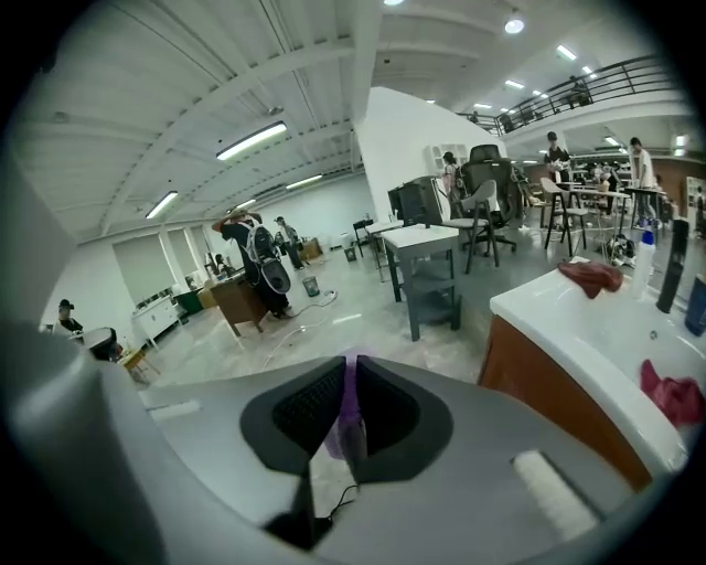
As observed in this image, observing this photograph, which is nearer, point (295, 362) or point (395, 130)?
point (295, 362)

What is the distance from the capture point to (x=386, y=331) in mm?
1397

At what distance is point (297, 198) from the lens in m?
4.619

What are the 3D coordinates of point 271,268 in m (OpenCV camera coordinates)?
(-0.977, -0.057, 1.905)

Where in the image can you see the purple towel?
[344, 432]

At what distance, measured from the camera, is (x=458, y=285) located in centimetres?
103.8

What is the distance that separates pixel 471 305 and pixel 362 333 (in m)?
0.931

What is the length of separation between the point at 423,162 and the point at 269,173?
3.656 metres

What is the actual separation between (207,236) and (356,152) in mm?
5181

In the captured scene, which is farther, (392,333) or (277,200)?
(277,200)

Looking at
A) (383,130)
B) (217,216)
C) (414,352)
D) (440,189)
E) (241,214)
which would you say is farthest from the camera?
(217,216)

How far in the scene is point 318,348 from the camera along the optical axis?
1418mm

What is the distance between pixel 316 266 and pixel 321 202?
6.575 feet

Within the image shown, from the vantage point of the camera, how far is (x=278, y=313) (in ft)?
6.662

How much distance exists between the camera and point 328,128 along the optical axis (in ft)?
8.205

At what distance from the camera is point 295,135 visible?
2444 mm

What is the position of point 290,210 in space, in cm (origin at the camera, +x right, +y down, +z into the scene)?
(-187.1, -192.5, 470.9)

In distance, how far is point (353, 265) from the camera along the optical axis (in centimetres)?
357.8
